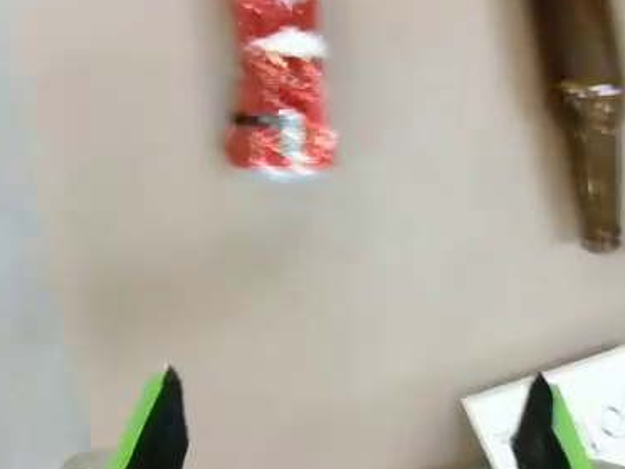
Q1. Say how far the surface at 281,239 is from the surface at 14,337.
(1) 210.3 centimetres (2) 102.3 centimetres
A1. 2

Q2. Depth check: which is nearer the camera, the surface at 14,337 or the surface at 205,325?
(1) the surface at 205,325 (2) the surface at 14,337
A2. 1

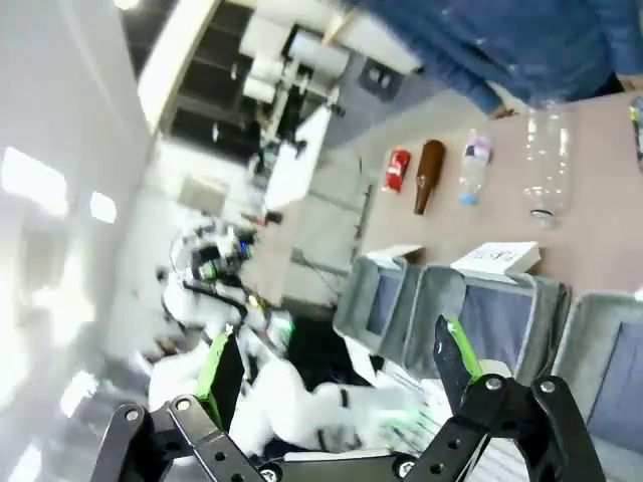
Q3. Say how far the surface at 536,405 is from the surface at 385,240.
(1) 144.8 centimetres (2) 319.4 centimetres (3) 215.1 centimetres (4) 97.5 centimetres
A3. 4

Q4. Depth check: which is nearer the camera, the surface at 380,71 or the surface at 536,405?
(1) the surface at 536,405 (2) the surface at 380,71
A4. 1

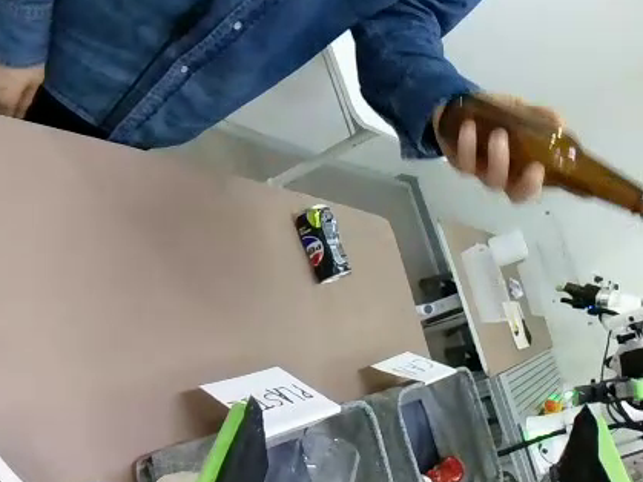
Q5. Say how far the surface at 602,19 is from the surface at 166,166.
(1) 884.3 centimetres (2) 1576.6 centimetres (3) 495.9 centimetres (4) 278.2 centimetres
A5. 4

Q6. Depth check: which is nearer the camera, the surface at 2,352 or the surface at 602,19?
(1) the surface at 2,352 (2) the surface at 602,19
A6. 1

